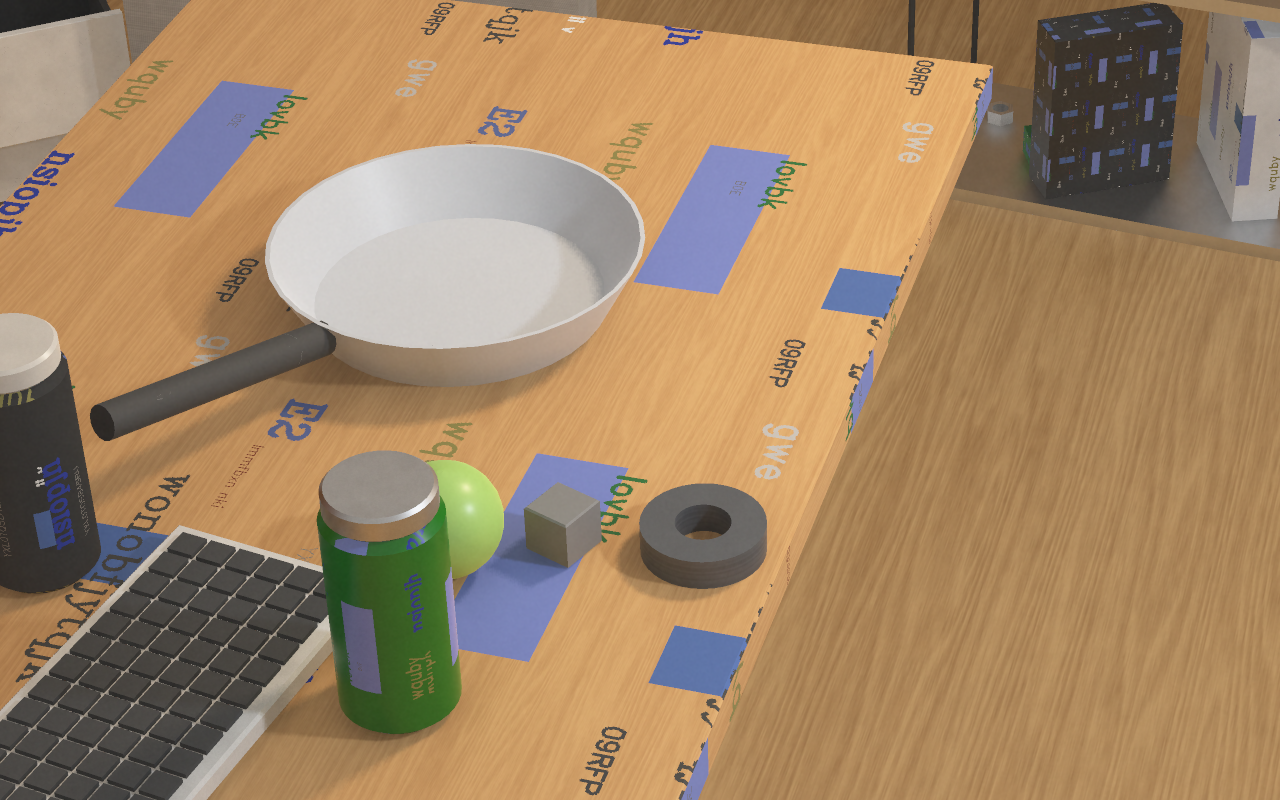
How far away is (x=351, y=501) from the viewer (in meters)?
1.40

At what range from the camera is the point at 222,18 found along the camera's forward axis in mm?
2132

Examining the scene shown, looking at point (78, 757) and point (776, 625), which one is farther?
point (776, 625)

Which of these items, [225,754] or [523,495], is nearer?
[225,754]

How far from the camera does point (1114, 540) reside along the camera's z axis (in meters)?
2.97

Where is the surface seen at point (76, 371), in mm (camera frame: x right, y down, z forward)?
(-351, -18, 1757)

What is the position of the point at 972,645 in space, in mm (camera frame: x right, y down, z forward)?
(334, 247, 2837)

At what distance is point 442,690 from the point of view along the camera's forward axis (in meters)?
1.47

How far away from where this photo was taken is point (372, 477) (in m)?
1.42

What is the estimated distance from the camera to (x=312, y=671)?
151.3 centimetres

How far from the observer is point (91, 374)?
1754 mm

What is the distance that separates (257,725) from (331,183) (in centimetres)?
49.0

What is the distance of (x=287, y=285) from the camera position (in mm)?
1773

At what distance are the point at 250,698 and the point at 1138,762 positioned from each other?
140.4 centimetres

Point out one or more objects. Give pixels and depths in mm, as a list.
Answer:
- pan [427,275]: 1826 mm
- block [562,524]: 1567 mm

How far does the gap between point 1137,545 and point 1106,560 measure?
43mm

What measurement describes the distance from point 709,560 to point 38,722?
14.58 inches

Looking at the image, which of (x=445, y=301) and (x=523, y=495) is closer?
(x=523, y=495)
